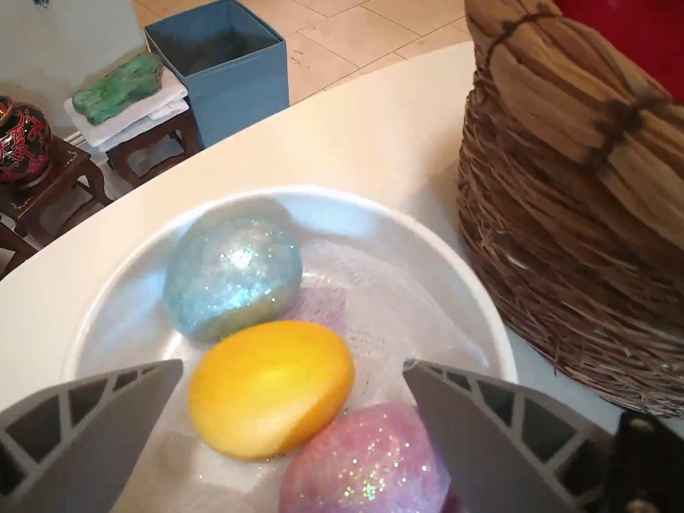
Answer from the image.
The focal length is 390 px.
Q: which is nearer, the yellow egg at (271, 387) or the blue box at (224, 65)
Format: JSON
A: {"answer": "yellow egg"}
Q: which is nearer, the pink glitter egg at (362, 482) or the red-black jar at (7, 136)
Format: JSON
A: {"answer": "pink glitter egg"}
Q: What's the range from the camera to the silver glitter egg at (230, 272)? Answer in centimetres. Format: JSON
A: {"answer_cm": 13}
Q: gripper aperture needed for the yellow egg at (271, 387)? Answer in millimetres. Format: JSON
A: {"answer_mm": 37}
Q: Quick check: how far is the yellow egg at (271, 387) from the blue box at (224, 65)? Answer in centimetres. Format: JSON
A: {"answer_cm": 110}
